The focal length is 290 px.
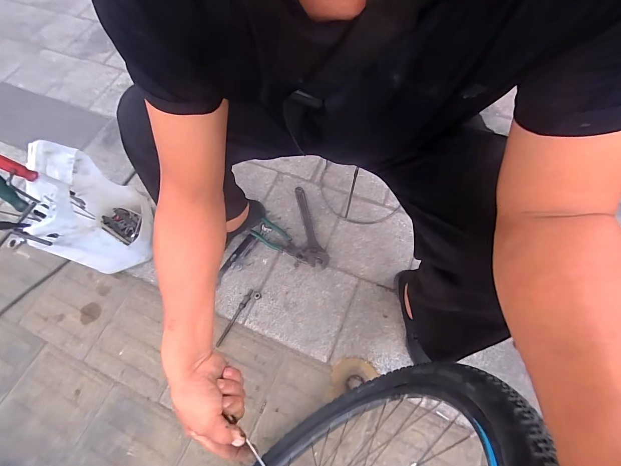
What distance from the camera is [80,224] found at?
2.164 feet

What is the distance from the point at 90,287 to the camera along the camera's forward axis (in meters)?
0.863

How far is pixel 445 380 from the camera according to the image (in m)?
0.453

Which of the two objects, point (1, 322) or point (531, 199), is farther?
point (1, 322)

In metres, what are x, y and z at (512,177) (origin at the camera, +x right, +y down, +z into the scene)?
(0.194, -0.053, 0.282)

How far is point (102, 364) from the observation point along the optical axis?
2.579 feet

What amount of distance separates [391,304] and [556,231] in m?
0.602

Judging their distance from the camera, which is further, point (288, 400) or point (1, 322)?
point (1, 322)

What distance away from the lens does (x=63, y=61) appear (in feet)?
4.381

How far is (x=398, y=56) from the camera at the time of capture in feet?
0.739

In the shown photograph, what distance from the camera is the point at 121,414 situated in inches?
28.73

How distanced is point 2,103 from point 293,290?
1.464 m

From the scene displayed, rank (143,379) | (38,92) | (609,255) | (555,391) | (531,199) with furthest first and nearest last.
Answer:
(38,92)
(143,379)
(531,199)
(609,255)
(555,391)

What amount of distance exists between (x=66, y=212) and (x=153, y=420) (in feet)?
1.740

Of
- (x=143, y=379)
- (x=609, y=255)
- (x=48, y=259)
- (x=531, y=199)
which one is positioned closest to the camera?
(x=609, y=255)

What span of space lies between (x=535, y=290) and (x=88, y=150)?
4.434ft

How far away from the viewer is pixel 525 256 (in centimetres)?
25.6

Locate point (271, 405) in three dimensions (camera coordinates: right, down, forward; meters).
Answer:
(-0.096, 0.425, 0.727)

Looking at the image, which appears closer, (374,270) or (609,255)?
(609,255)

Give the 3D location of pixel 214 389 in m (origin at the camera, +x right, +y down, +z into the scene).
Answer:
(-0.129, 0.210, 0.395)

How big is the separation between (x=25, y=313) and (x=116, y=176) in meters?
0.493

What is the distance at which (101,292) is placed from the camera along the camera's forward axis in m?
0.860

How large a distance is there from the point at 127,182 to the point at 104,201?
0.169 meters
